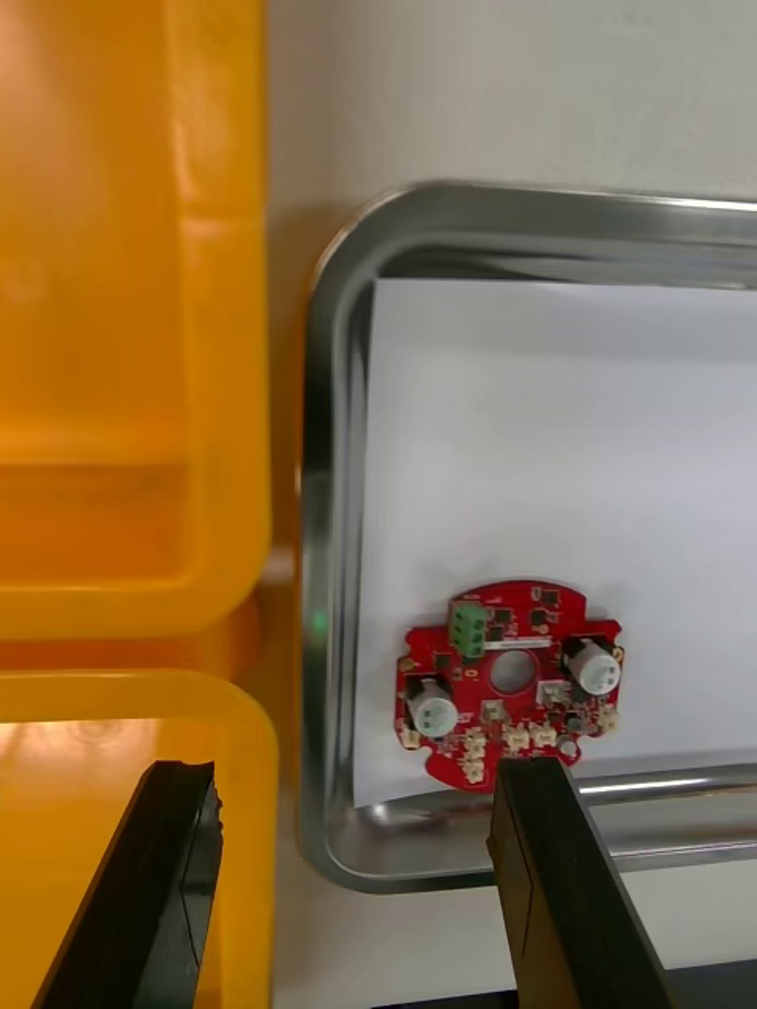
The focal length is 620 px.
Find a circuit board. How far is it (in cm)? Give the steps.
Pixel: (508, 681)
Opposite edges: (398, 685), (619, 685)
Apparent size = 619 − 398 = 221 px
Real size ≈ 8.1 cm
Depth = focal length × real size / apparent size = 620 × 8.1 / 221 = 22.7 cm
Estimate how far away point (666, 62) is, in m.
0.17
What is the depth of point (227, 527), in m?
0.14
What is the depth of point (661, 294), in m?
0.20
